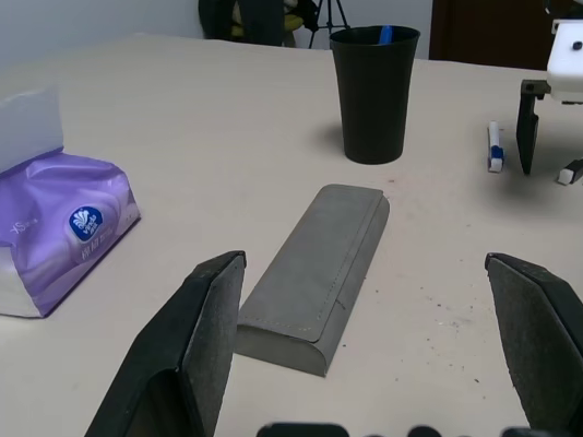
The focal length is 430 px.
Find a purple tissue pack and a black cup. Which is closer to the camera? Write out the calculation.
Purple tissue pack: pixel (54, 210), depth ≈ 28.3 cm
Black cup: pixel (373, 73), depth ≈ 36.1 cm
Compare the depths: 28.3 < 36.1
Answer: purple tissue pack
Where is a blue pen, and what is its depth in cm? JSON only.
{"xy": [385, 33], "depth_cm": 40.3}
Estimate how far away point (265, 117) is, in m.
0.54
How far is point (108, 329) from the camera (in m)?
0.26
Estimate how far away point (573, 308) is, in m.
0.09
